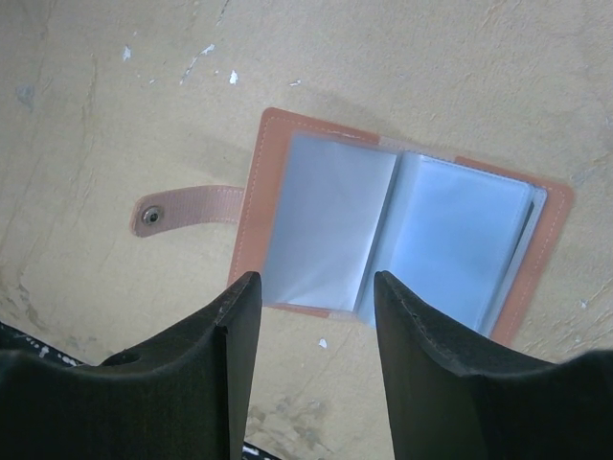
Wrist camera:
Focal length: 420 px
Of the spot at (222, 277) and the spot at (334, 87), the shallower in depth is the spot at (334, 87).
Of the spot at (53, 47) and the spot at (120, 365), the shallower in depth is the spot at (120, 365).
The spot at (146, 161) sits twenty-six centimetres from the camera.
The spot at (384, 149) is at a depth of twenty-one centimetres.
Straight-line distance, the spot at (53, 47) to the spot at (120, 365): twenty-seven centimetres.
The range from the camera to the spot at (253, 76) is twenty-three centimetres.
